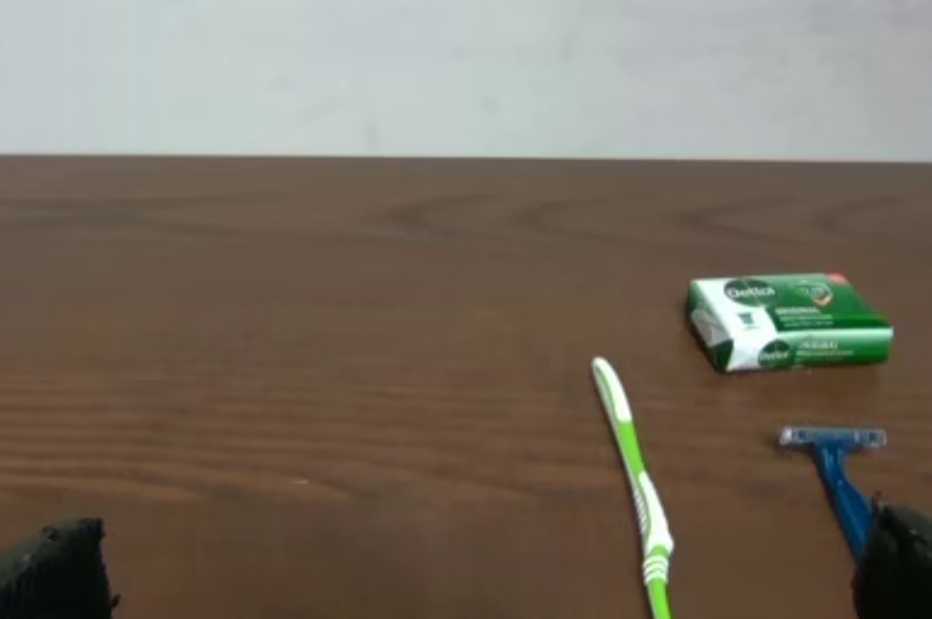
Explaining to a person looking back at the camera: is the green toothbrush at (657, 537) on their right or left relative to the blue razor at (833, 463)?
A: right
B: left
A

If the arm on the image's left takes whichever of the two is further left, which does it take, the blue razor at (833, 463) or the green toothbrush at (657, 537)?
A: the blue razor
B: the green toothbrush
B

